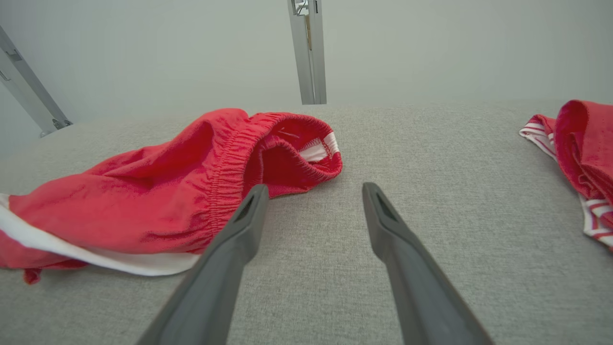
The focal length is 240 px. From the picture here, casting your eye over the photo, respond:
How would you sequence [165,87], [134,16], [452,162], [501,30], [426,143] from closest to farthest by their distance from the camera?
[452,162] < [426,143] < [501,30] < [134,16] < [165,87]

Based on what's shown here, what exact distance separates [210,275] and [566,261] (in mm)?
214

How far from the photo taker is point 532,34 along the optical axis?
1.627ft

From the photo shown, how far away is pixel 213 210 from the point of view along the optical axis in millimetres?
146

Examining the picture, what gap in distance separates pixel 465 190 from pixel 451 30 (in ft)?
1.672

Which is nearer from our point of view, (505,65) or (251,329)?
(251,329)

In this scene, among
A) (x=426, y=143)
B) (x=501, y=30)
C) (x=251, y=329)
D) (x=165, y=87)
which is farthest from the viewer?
(x=165, y=87)

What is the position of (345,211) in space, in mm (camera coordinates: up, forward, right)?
(-33, 194, 33)

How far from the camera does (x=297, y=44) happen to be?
1.994 ft

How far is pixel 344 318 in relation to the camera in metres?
0.138

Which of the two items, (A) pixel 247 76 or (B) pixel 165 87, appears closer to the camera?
(A) pixel 247 76

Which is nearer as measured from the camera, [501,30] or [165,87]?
[501,30]

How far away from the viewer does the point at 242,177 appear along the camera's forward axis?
0.149 m

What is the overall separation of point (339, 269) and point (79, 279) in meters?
0.201

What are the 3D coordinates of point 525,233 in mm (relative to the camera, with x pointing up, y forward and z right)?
(-44, 163, 157)

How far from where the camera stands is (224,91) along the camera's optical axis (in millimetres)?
724

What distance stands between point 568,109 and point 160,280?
36.8 centimetres

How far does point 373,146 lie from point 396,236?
19.4 cm

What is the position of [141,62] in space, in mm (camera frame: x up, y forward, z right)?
(336, 712, -505)

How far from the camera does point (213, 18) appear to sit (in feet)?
1.970

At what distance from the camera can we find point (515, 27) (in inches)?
19.50

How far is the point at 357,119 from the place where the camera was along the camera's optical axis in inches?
12.65

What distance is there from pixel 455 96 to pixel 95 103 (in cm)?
119.6
